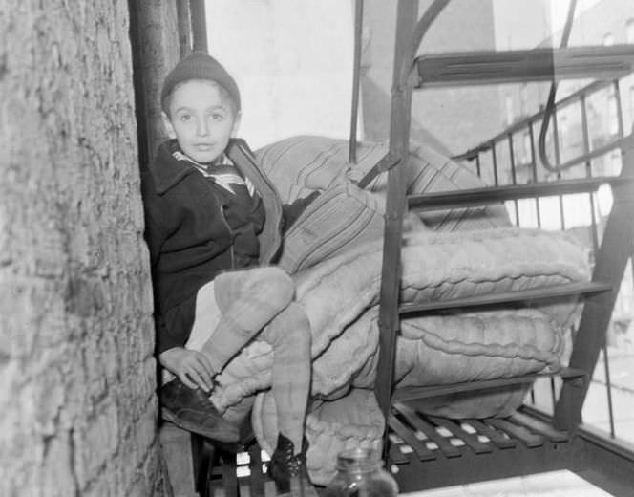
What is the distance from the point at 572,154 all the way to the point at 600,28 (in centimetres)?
133

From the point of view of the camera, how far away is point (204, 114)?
1599mm

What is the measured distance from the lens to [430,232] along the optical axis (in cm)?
162

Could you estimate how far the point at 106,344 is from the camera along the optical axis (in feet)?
3.09

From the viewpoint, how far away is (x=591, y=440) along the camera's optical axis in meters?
1.74

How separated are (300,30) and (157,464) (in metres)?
3.54

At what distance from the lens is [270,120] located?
436 cm

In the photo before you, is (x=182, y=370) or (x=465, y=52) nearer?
(x=465, y=52)

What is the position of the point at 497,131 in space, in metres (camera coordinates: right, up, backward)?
(1.68, 1.08, -6.51)

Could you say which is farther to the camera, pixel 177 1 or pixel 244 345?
pixel 177 1

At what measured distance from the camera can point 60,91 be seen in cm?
82

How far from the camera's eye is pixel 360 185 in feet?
5.45

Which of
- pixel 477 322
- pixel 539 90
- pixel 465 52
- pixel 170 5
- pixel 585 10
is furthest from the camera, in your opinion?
pixel 539 90

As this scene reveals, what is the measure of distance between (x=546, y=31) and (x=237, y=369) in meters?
5.27

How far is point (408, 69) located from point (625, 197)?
64 cm

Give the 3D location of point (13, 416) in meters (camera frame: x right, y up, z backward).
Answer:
(-0.27, -0.15, -0.62)

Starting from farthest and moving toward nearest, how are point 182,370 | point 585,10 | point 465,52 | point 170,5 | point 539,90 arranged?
point 539,90 > point 585,10 > point 170,5 > point 182,370 > point 465,52

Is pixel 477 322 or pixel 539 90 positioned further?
pixel 539 90

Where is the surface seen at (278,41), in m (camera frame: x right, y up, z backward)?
(-0.24, 1.29, -4.39)

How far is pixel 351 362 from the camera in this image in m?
1.47

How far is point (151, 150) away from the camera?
7.25 ft

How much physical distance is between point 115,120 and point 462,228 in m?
1.08

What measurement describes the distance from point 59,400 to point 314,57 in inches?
151
